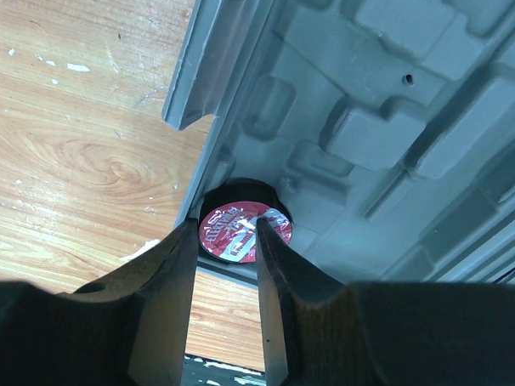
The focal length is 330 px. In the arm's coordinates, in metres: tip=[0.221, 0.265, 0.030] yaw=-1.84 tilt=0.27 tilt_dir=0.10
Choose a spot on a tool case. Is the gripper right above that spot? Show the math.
Tool case: pixel (360, 97)
Spot straight below the gripper: (226, 227)
Gap right in the image ≈ 0.049 m
Gap up in the image ≈ 0.060 m
Image right, in the arm's axes = (cos(yaw), sin(yaw)) = (cos(-1.84), sin(-1.84)) = (-0.266, -0.964)
Image up, in the arm's axes = (-sin(yaw), cos(yaw)) = (0.964, -0.266)
Move = gap right × image right + gap up × image up = 0.049 × (-0.266, -0.964) + 0.060 × (0.964, -0.266) = (0.045, -0.063) m
Target = tip + move = (0.221, 0.265) + (0.045, -0.063) = (0.266, 0.202) m
Distance to move = √(0.045² + (-0.063)²) = 0.077 m
Lined up (within 0.02 m)? 0.077 ≥ 0.02, so no
